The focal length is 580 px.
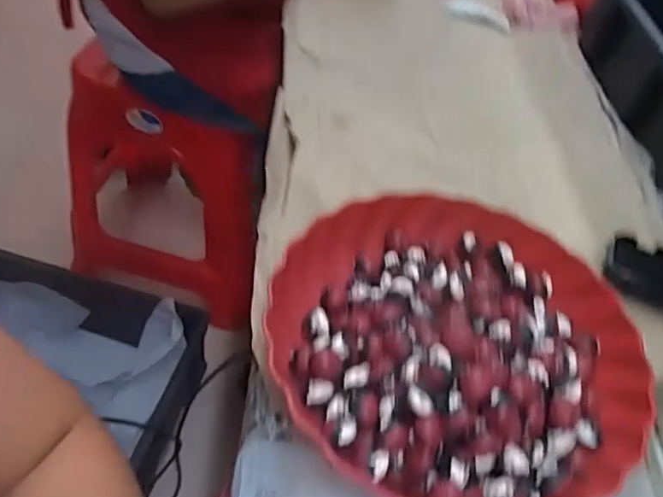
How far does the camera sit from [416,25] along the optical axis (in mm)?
755

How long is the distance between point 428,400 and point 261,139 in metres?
0.670

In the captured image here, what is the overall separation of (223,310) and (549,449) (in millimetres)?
938

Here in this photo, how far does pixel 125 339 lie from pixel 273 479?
2.895 ft

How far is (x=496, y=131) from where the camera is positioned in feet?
2.155

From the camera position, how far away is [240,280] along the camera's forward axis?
115.4 cm

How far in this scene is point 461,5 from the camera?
0.750 metres

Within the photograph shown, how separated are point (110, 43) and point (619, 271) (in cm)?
74.0

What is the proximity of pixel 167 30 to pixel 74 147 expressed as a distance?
1.231 feet

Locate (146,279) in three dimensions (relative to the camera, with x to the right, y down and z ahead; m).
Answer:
(-0.378, 0.068, 1.192)

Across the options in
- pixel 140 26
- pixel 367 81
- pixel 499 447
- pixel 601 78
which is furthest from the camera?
pixel 140 26

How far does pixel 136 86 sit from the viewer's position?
0.905 metres

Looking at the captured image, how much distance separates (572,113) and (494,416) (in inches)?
18.58

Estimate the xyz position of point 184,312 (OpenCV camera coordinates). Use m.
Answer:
(-0.261, 0.117, 1.029)

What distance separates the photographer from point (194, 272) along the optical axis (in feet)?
3.820

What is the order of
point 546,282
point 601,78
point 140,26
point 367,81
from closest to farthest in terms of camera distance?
point 546,282
point 367,81
point 601,78
point 140,26

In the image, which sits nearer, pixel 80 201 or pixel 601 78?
pixel 601 78

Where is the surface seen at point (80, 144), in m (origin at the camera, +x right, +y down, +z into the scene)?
(-0.432, -0.173, 1.036)

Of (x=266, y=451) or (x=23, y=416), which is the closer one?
(x=23, y=416)

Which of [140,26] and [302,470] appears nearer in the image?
[302,470]

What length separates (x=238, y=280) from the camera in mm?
1154

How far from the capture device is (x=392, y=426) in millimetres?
305

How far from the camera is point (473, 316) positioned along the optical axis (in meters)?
0.344
